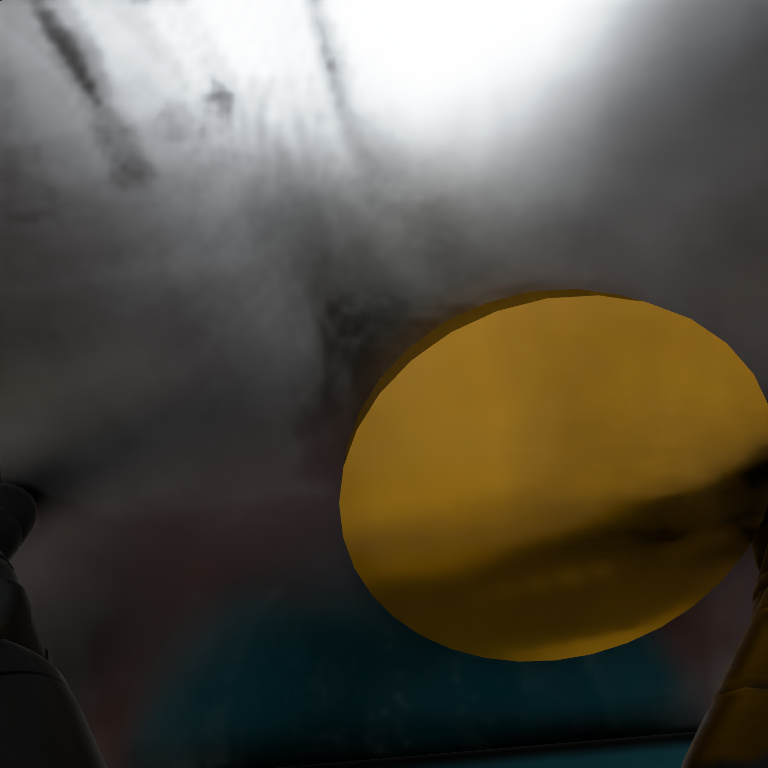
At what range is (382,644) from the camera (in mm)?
132

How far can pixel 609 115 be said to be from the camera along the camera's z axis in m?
0.08

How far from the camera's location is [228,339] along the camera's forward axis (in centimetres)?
9.8

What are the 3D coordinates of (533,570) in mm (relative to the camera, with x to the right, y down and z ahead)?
(38, 48, 107)

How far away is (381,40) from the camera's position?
0.08m

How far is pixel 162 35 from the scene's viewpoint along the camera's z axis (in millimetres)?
78

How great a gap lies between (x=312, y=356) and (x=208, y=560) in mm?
70

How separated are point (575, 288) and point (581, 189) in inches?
0.80

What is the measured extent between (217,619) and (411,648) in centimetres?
6.1

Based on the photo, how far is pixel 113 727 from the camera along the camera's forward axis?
0.481 ft

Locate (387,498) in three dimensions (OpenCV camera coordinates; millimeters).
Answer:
(1, 27, 99)

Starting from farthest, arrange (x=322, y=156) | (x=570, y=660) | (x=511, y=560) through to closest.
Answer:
(x=570, y=660) > (x=511, y=560) > (x=322, y=156)

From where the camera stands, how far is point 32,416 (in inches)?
4.14

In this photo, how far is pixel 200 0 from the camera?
7.6cm

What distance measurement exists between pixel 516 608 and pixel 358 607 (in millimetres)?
46

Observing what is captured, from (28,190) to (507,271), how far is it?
10.3 cm

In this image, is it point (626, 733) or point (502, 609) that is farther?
point (626, 733)

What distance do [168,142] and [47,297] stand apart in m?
0.04

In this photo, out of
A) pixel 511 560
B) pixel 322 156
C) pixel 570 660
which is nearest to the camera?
pixel 322 156

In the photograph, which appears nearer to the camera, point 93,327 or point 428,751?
point 93,327

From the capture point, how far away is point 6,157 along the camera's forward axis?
0.09 meters

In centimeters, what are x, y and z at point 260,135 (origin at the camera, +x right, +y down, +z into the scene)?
(-2.5, -5.0, 8.3)
